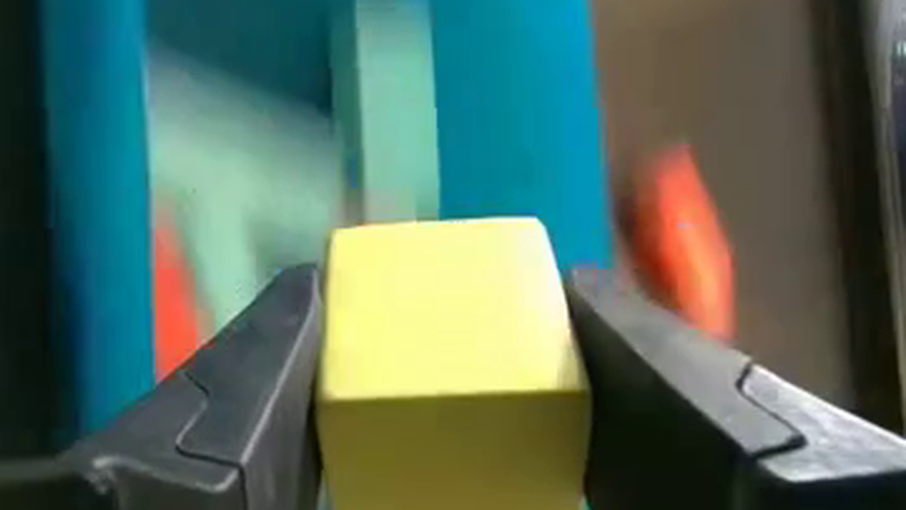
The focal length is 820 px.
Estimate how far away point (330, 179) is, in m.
0.22
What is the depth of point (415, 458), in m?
0.09
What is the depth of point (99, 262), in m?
0.14
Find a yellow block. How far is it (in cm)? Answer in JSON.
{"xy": [450, 383], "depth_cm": 8.3}
